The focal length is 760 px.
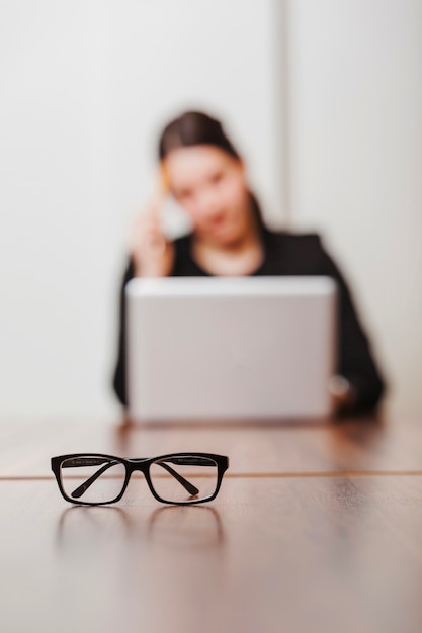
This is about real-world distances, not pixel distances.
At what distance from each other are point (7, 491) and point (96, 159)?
3079 mm

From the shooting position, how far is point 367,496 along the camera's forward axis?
0.77 meters

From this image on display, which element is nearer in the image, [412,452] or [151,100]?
[412,452]

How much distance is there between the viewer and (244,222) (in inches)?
136

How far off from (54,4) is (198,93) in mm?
889

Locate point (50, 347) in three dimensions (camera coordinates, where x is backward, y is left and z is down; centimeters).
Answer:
(-378, 81, 15)

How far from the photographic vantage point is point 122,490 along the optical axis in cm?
72

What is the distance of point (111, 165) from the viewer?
12.1 ft

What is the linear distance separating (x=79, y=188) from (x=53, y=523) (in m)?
3.23

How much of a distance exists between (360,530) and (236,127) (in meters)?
3.24

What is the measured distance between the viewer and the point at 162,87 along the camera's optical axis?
3689 mm

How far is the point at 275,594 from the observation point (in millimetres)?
458

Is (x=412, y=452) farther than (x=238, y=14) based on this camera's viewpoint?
No

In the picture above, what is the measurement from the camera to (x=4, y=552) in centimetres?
57

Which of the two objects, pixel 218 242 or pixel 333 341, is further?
pixel 218 242

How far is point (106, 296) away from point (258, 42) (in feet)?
4.73

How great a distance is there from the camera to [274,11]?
144 inches

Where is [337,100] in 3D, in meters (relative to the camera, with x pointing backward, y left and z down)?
(-3.70, -0.62, -1.06)

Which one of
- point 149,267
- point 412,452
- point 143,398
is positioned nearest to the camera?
point 412,452

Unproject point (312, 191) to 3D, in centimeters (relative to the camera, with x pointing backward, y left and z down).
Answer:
(-370, -50, -61)

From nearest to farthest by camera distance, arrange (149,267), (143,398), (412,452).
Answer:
(412,452) → (143,398) → (149,267)

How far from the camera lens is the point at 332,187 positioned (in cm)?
369

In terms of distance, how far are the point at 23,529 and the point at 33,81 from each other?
138 inches
